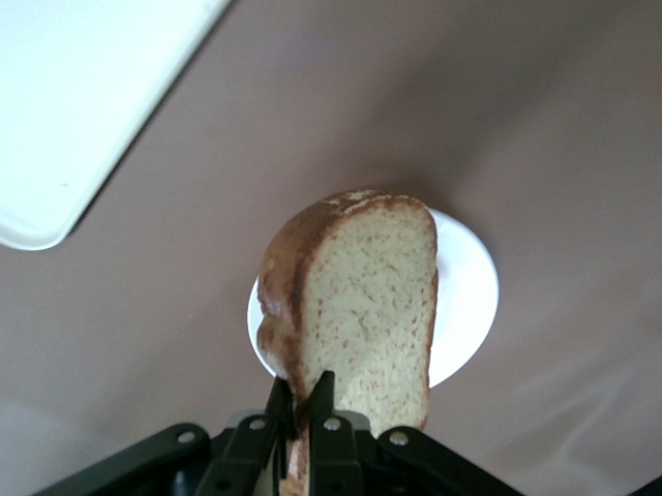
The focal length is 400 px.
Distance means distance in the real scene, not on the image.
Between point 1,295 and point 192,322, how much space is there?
169 millimetres

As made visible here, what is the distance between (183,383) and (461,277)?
310mm

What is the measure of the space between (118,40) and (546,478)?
71.8 centimetres

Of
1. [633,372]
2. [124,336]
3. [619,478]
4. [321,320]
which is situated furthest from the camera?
[619,478]

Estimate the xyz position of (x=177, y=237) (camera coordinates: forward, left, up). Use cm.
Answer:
(34.5, 13.5, 1.1)

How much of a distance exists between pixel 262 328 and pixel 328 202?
0.054 m

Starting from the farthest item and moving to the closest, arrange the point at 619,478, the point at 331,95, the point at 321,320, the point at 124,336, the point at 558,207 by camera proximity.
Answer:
the point at 619,478
the point at 124,336
the point at 558,207
the point at 331,95
the point at 321,320

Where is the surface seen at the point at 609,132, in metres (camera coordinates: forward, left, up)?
(0.326, -0.227, 0.096)

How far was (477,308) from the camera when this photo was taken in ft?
1.230

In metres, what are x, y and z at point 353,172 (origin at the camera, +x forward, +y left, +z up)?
(0.328, -0.016, 0.064)

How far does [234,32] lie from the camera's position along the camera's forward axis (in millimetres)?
272

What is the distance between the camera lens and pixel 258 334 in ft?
0.469

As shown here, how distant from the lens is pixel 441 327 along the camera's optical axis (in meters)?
0.398

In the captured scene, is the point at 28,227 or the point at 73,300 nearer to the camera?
the point at 28,227

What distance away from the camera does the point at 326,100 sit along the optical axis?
0.299m

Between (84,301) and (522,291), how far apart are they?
1.392ft

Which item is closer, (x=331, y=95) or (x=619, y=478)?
(x=331, y=95)

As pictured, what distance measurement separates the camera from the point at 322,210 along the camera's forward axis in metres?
0.149

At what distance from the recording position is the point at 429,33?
281 mm

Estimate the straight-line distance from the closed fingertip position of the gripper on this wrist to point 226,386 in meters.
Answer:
0.306

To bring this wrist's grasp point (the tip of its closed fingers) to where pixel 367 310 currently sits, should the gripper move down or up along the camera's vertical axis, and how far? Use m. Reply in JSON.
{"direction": "up", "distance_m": 0.036}

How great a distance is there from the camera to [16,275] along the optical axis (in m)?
0.351

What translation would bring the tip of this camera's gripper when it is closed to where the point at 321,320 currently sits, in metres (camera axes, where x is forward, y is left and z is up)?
(-0.025, -0.007, 0.035)

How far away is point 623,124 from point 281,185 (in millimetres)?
283

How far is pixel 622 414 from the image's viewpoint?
0.510 m

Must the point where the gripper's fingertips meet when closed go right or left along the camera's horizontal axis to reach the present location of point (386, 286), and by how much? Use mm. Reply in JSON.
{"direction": "right", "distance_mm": 32}

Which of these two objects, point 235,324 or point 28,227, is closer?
point 28,227
